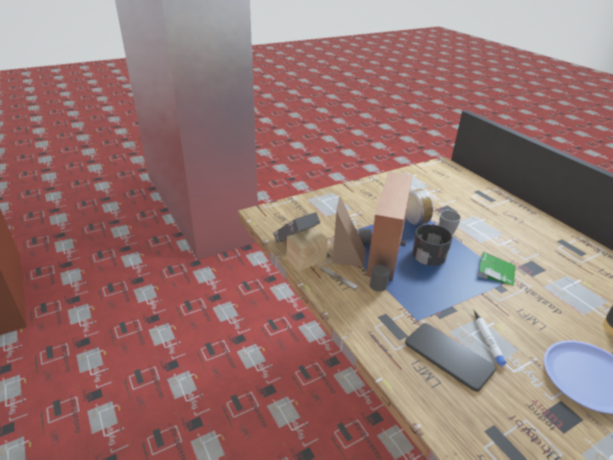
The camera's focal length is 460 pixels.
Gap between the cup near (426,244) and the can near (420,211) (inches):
1.9
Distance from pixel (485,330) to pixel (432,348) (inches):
4.3
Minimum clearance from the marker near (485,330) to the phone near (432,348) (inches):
0.3
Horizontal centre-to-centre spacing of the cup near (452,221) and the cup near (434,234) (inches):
4.2
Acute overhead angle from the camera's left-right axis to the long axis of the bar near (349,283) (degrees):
42
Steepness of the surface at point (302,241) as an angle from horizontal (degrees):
0
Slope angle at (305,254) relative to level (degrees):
90
